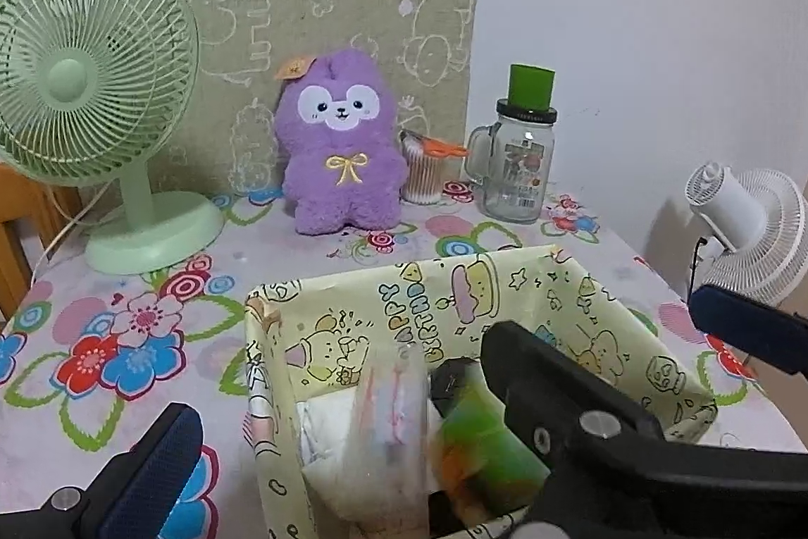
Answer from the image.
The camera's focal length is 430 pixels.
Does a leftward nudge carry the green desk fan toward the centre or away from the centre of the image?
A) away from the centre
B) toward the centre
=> A
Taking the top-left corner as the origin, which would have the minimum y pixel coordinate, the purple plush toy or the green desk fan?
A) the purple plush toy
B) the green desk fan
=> B
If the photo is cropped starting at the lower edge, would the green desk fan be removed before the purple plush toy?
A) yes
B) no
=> B
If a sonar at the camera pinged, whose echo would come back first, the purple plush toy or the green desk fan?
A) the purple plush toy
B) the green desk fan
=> B
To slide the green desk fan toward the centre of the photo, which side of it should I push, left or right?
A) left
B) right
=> A
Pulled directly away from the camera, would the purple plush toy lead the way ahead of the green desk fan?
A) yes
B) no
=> A
